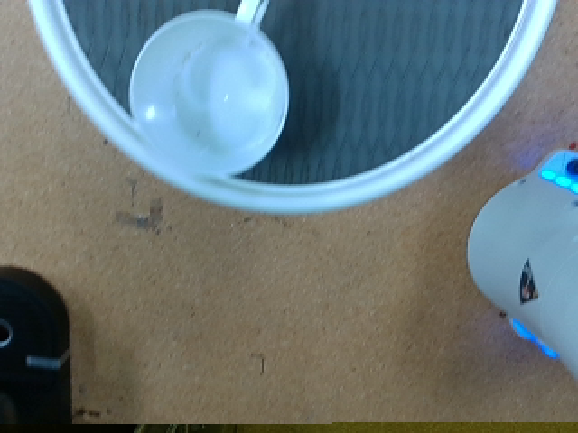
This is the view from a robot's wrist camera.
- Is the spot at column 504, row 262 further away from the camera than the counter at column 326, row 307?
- nope
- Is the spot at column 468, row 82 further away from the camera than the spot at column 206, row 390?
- nope
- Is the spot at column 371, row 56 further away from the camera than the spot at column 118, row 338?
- nope
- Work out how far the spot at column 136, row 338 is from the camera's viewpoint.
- 57.3 cm
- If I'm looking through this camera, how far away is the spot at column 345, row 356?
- 57.4 cm
